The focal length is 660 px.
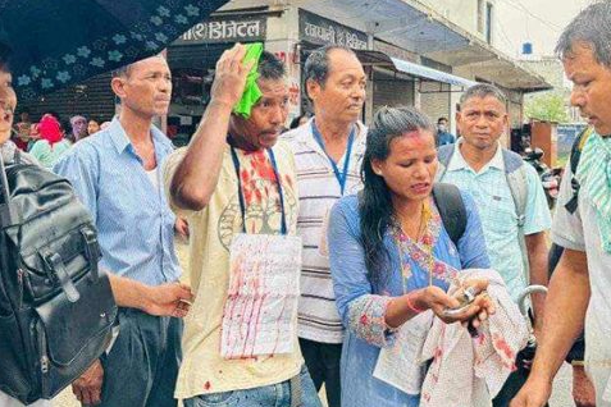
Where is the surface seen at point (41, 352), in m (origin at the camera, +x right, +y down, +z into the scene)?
(-0.57, 0.32, 1.45)

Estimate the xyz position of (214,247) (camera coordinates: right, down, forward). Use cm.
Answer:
(-28, 14, 204)

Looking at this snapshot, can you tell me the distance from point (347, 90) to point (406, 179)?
79cm

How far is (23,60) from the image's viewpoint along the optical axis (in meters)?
2.00

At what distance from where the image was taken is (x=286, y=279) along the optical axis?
210 cm

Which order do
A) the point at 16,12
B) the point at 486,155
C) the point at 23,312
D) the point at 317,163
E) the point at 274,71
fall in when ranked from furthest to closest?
the point at 486,155 → the point at 317,163 → the point at 274,71 → the point at 16,12 → the point at 23,312

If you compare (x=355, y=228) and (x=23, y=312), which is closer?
(x=23, y=312)

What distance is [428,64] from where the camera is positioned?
1790 centimetres

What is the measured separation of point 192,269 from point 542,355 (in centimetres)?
109

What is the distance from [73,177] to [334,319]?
1.10 metres

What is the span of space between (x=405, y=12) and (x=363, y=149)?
983cm

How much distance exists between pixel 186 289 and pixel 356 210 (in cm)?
61

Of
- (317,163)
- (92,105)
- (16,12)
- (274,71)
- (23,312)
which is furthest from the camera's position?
(92,105)

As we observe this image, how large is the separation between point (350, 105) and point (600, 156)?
1218 mm

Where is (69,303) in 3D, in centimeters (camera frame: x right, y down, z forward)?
(-53, 23, 150)

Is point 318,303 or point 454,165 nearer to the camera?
point 318,303

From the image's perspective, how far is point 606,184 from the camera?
166 centimetres

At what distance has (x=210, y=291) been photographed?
6.66ft

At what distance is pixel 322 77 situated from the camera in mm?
2826

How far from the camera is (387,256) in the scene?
6.99 feet

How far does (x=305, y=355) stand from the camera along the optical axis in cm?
258

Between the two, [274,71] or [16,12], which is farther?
[274,71]

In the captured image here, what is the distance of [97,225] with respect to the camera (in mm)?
2500
